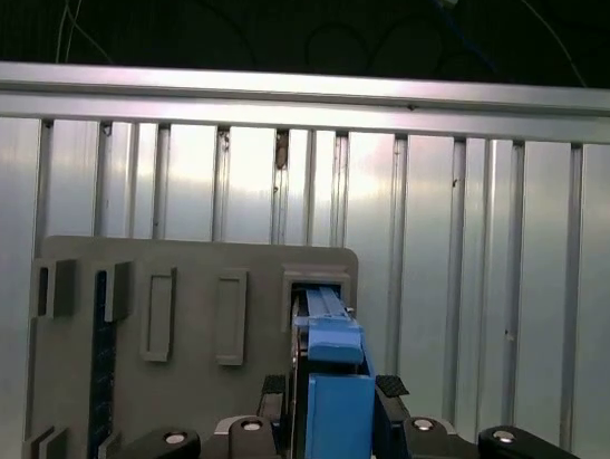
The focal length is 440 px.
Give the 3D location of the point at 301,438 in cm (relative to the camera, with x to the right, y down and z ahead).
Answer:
(-0.1, 6.6, 14.0)

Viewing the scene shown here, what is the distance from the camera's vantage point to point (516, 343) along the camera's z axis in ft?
0.979

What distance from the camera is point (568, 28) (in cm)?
114.0

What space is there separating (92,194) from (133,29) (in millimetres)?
1025

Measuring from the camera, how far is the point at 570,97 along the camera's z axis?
29.6 centimetres

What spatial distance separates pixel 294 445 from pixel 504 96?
26.1 cm

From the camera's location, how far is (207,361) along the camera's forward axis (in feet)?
0.932

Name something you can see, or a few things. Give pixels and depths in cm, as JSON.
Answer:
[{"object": "blue bracket", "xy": [338, 402], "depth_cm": 13.5}]

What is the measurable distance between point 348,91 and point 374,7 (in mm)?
977

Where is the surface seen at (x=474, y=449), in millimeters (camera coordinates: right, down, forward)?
(42, 55, 110)

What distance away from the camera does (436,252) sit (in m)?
0.298

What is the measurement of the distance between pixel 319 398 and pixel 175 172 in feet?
0.676

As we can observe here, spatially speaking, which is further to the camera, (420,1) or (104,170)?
(420,1)

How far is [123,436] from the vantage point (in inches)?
11.17

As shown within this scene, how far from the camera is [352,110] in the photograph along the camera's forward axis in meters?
0.299

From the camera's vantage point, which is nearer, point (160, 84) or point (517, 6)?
point (160, 84)

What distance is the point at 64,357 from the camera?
285mm

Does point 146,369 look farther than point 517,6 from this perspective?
No
